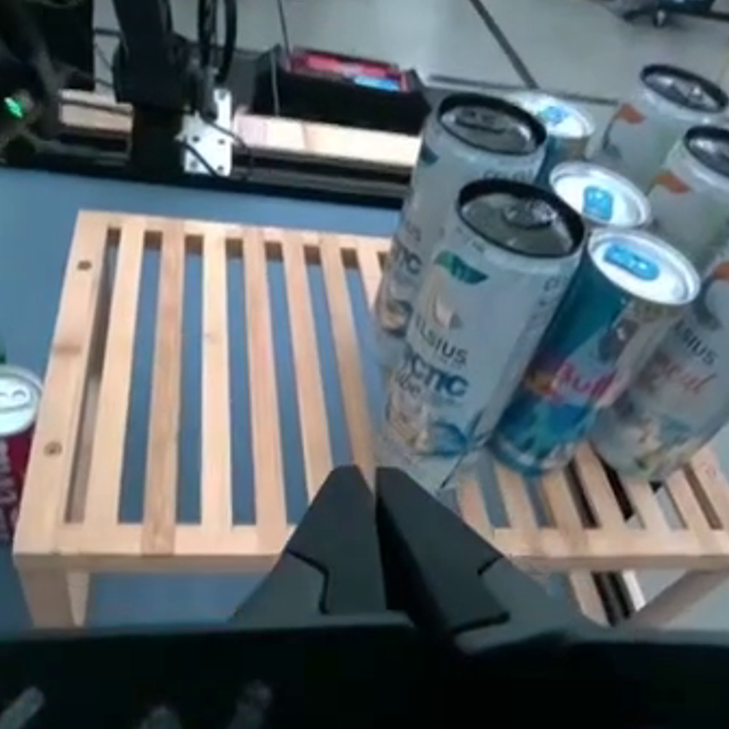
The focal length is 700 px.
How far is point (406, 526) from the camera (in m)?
0.083
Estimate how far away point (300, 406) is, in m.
0.393
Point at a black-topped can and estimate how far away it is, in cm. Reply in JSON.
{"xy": [508, 252], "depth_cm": 26.4}
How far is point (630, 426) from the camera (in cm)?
38.5
